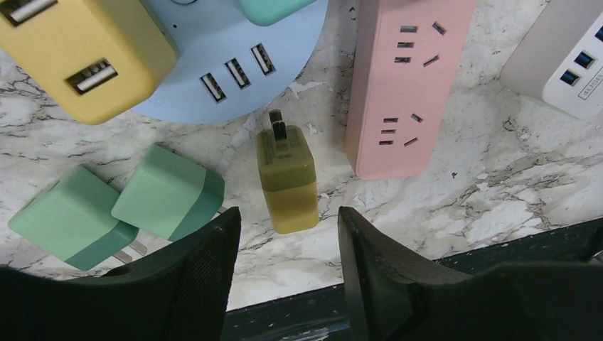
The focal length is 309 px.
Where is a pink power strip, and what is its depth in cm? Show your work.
Pixel: (405, 78)
Opposite edges: (352, 82), (449, 92)
Apparent span = sqrt((449 - 352)^2 + (92 - 82)^2) = 98 px
True span ≈ 4.8 cm
Distance from the camera = focal length * true span / apparent span = 309 * 4.8 / 98 = 15.1 cm
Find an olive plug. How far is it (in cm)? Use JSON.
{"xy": [287, 182], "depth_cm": 15.1}
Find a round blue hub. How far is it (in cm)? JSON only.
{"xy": [227, 56], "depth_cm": 12.3}
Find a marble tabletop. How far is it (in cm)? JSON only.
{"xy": [483, 185], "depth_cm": 23.2}
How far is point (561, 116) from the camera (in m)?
0.210
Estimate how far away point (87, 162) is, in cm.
16.5
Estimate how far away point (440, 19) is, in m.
0.131
